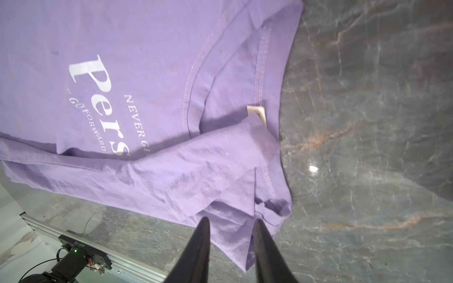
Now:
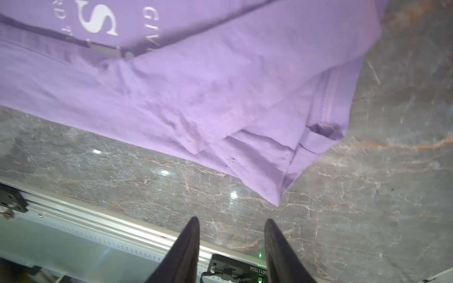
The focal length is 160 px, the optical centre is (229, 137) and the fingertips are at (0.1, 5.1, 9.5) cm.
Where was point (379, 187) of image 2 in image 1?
[369, 261]
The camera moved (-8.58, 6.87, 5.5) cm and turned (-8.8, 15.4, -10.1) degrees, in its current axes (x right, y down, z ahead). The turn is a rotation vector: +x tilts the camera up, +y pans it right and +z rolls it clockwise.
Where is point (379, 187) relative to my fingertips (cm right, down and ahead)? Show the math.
Match in image 1: (369, 261)
Lens distortion: small
With the camera's turn undone = (369, 261) rotated by (8.8, -15.4, 10.1) degrees = (282, 225)
Shift in x = 282 - 379 = -97 px
Pixels from centre = 282 - 229 = 53 px
Depth = (focal length * move right - pixels from centre * move ahead) / shift = (160 * (-8.58) - 53 * 5.5) / (-97) = (-1372.8 - 291.5) / (-97) = -1664.3 / (-97) = 17.2 cm
Right of the camera ~ 16.2 cm
Down from the camera ~ 5.0 cm
From the fingertips = (right, down, depth) - fingertips = (16.2, 5.0, 17.2) - (0.1, 5.1, 9.5) = (16.1, -0.1, 7.7) cm
Between the fingers? no
